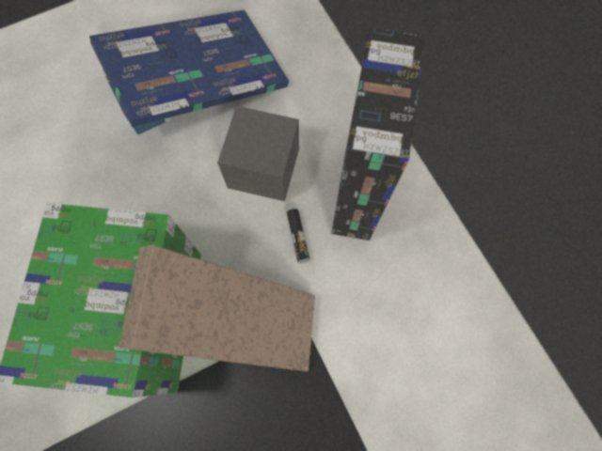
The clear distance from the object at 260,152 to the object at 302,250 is 1 cm.
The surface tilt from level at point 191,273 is 49 degrees.
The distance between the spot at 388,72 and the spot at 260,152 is 13 cm.
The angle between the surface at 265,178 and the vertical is 0 degrees.
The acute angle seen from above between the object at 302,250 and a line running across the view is 78 degrees.
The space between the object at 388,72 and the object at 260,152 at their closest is 4 cm.
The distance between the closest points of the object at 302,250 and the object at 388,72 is 2 cm.
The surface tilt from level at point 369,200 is 90 degrees.
